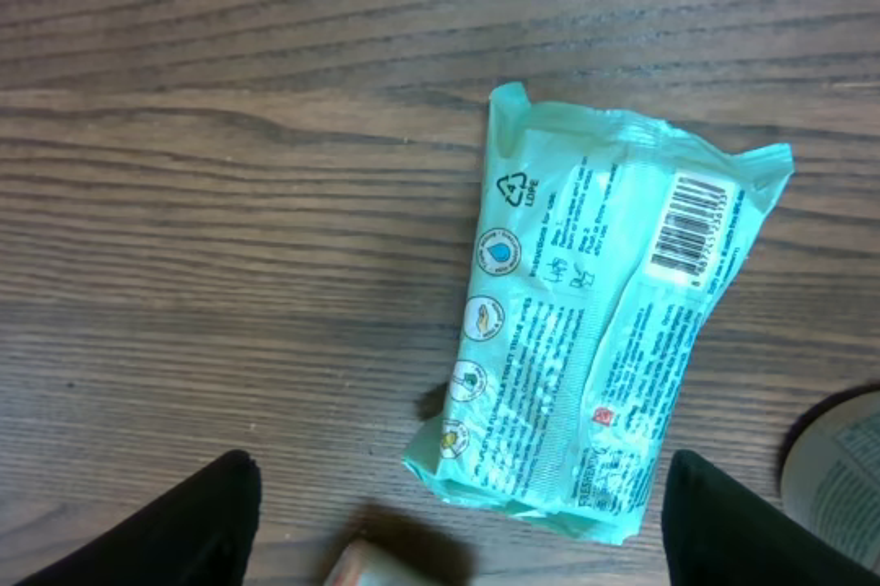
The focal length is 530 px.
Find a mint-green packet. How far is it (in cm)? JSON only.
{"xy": [624, 210], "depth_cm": 13.9}
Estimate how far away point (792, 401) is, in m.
0.168
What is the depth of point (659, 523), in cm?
18.8
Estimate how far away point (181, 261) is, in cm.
18.2
